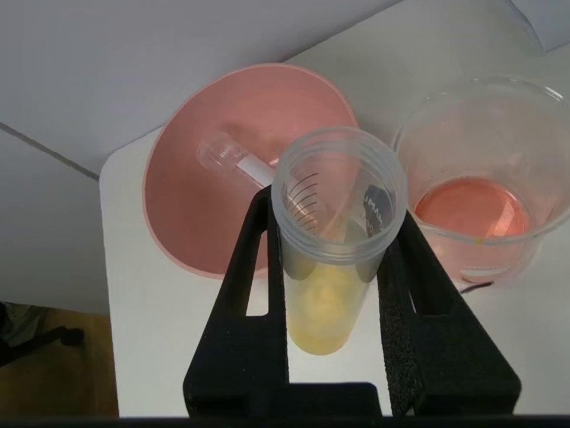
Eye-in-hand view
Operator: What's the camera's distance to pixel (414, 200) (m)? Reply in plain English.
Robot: From where the picture was taken, pixel (414, 200) is about 0.261 m away.
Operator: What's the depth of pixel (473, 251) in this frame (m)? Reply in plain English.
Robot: The camera sees pixel (473, 251) at a depth of 0.242 m.
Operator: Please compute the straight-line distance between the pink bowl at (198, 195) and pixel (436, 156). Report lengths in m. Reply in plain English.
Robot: Straight-line distance, the pink bowl at (198, 195) to pixel (436, 156): 0.174 m.
